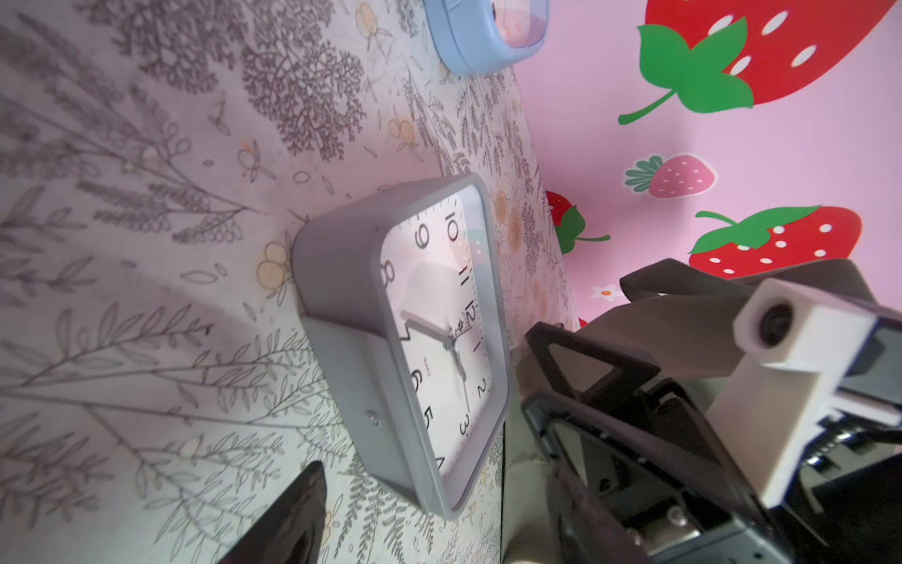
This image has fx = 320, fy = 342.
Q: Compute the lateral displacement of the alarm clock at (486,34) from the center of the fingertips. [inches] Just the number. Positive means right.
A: 1.0
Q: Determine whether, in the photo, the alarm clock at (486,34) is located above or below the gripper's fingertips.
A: above
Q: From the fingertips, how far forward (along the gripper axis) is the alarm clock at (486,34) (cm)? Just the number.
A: 15.1
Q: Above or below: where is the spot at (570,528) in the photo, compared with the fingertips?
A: below
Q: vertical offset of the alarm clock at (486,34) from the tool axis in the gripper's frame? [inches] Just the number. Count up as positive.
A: 5.0
